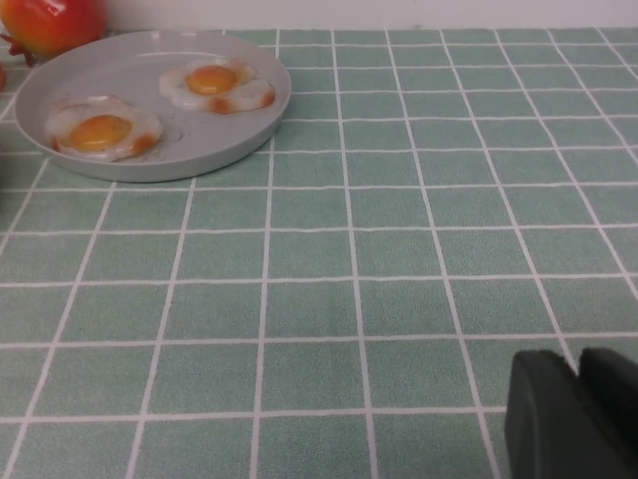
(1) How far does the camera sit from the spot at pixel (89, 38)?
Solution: 47.9 cm
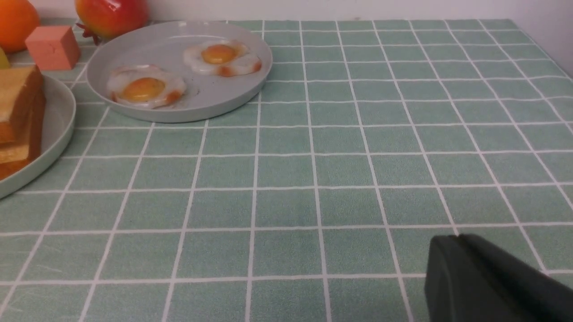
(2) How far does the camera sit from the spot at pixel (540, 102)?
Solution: 39.9 cm
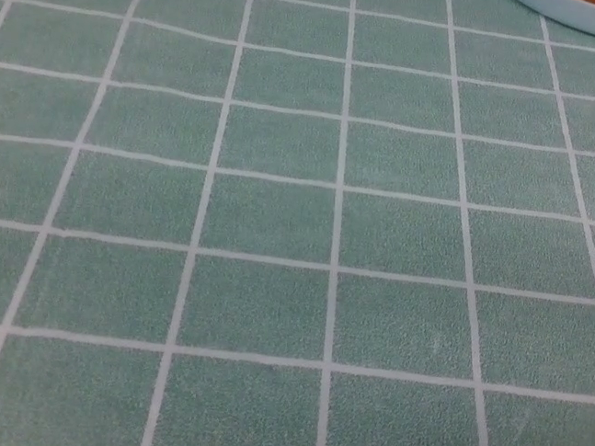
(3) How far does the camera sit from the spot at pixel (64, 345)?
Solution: 24.0 cm
